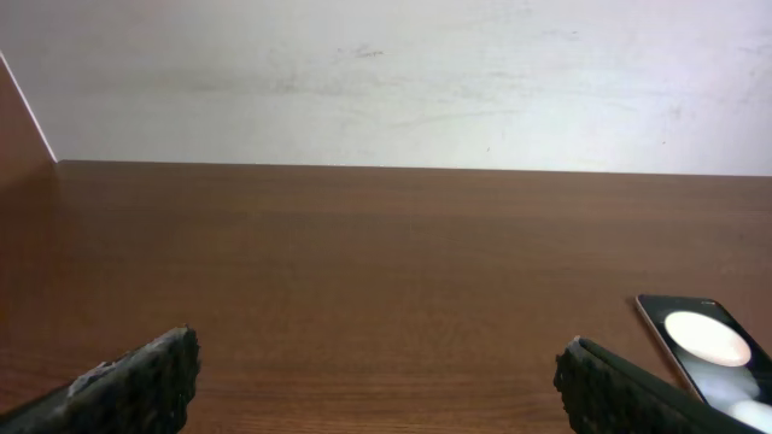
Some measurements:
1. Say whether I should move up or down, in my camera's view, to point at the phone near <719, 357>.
down
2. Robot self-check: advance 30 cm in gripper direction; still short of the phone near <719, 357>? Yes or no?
No.
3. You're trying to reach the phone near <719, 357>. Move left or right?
right
